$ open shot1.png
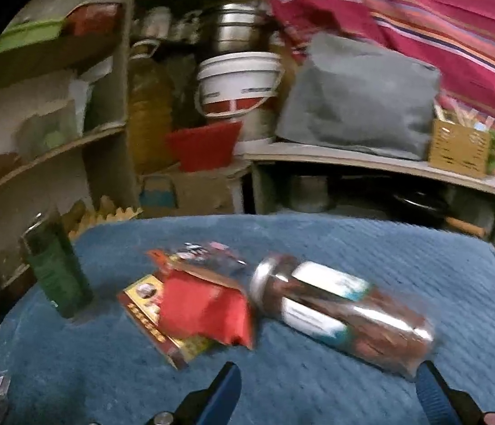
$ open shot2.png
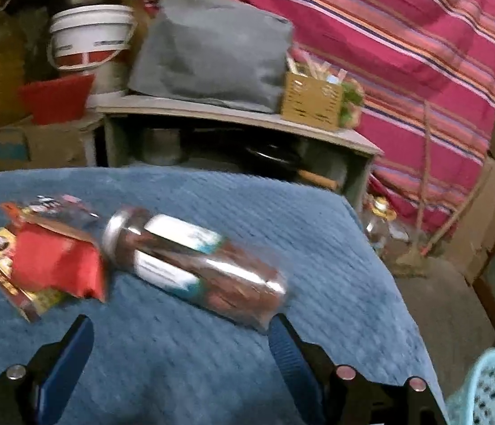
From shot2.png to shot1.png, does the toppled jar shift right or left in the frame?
Right.

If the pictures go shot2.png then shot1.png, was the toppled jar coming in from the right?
No.

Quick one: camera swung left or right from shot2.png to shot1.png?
Left.

